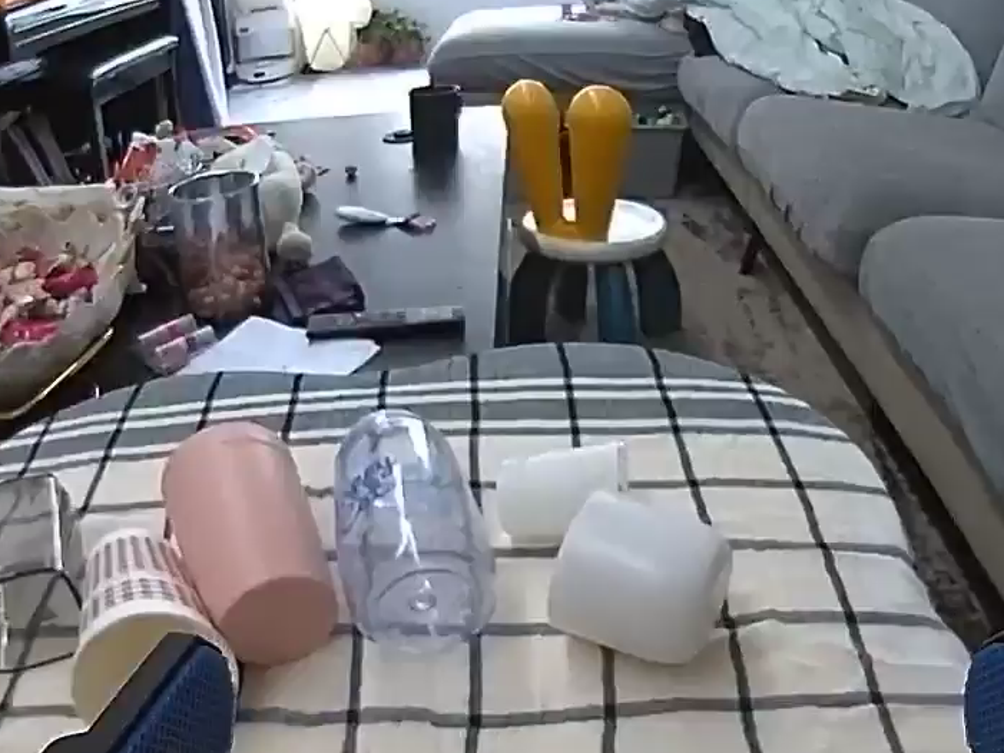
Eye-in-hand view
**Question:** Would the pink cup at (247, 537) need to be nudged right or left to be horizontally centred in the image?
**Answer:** right

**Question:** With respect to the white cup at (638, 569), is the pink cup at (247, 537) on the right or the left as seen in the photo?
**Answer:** left

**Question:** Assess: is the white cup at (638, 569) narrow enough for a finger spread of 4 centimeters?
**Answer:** no

